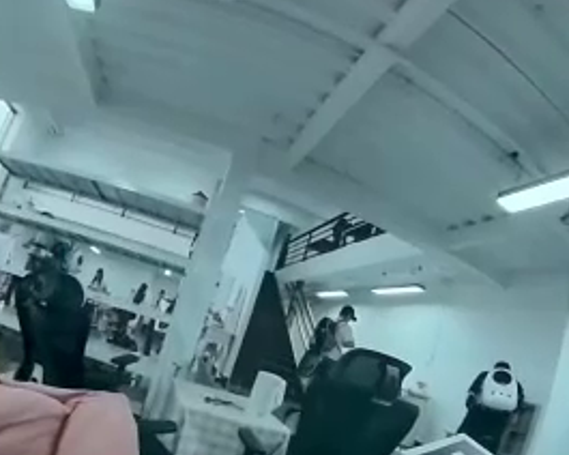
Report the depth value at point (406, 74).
~6.9 ft
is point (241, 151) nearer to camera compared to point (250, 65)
no
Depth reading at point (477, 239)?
~10.8 ft
